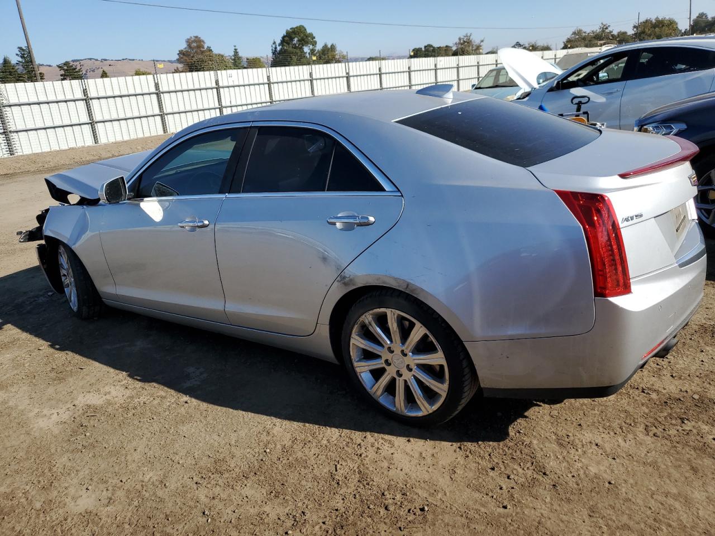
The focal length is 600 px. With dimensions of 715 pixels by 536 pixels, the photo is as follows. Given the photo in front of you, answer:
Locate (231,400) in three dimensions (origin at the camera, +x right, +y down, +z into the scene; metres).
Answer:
(-0.75, 0.79, 3.54)

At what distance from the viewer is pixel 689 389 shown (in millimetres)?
3174

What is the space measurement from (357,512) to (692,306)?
1.83 metres

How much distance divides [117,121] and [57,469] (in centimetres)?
2101

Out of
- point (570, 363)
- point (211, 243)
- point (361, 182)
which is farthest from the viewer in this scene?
point (211, 243)

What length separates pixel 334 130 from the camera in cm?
318

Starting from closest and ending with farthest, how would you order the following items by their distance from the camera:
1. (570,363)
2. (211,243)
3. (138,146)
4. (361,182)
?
(570,363) < (361,182) < (211,243) < (138,146)

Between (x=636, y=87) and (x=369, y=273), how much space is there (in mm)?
6524

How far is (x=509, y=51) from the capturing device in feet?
35.5

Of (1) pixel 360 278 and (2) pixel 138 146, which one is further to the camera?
(2) pixel 138 146

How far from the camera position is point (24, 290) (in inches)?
236

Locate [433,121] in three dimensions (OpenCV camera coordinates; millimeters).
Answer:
(401, -769, 3143)

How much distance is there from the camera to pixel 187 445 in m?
3.14

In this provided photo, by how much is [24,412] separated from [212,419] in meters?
1.24

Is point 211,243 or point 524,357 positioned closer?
point 524,357

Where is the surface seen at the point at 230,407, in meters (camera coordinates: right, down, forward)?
(-0.74, 0.81, 3.47)

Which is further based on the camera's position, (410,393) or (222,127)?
(222,127)

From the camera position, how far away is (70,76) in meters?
32.5

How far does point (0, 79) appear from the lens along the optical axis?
67.6 feet

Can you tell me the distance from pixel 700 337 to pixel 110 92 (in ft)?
71.7

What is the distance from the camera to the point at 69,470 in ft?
9.93

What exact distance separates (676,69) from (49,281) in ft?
24.7

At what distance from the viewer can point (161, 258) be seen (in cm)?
399
